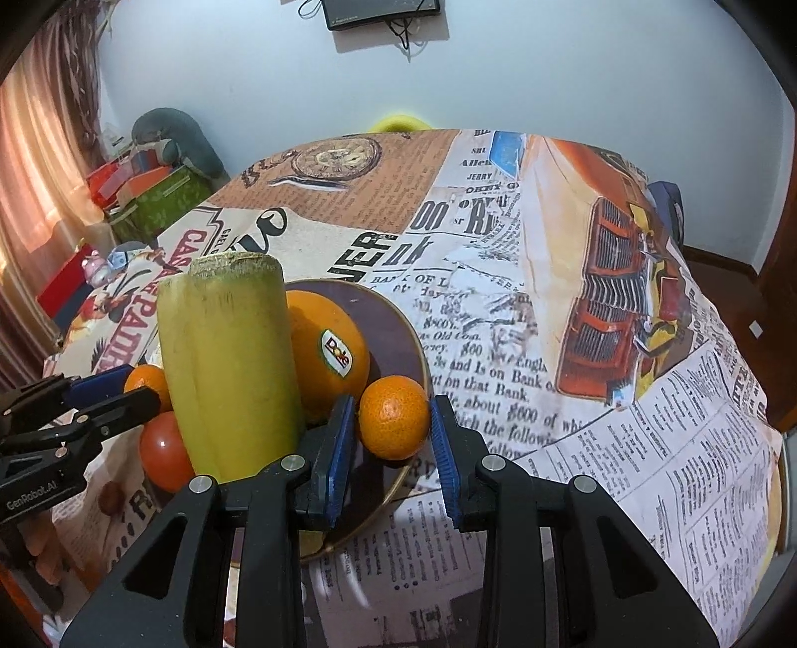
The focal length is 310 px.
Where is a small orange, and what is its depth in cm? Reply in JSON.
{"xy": [394, 405], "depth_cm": 10.6}
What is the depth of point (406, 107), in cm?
93.2
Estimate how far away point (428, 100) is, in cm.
89.4
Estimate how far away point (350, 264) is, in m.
0.27
